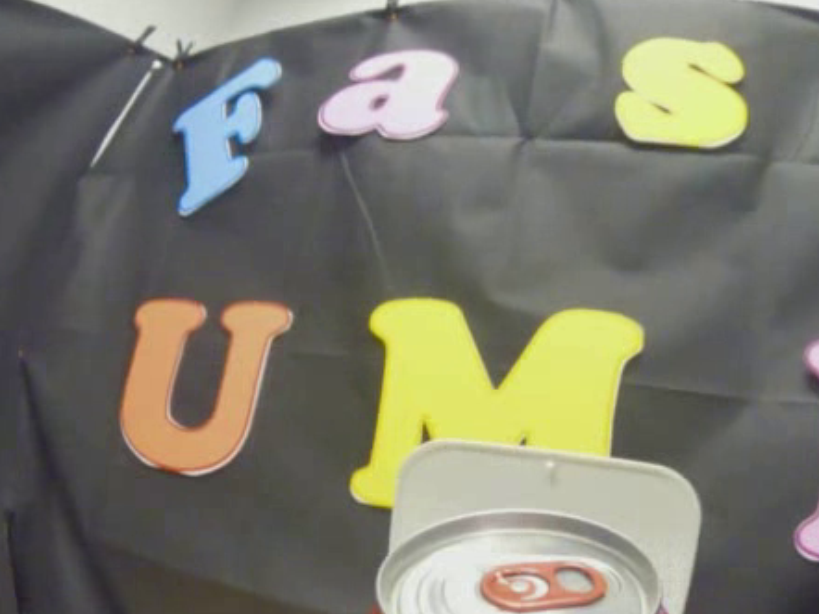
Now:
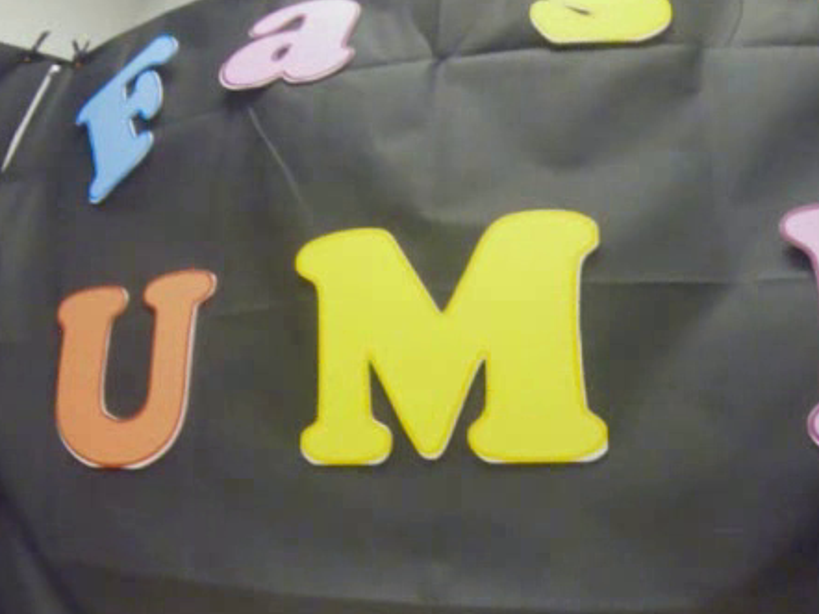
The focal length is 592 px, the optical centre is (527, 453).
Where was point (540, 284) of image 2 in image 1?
[583, 380]
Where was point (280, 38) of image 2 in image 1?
[379, 86]
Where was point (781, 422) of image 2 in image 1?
[773, 528]
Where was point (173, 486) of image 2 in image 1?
[223, 496]
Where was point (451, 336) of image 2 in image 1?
[499, 412]
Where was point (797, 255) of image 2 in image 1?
[815, 382]
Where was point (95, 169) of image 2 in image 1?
[187, 182]
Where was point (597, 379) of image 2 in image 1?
hidden
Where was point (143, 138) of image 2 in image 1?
[238, 161]
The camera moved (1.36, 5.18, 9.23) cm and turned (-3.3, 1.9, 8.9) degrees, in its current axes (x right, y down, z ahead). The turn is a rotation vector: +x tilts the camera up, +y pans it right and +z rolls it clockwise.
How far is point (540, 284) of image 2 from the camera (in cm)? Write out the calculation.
Match in image 1: (583, 380)
Lens distortion: too large to triangulate
Estimated depth ≈ 61.4 cm
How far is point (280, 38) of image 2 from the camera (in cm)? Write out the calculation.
Match in image 1: (379, 86)
Lens distortion: too large to triangulate
Estimated depth ≈ 63.1 cm
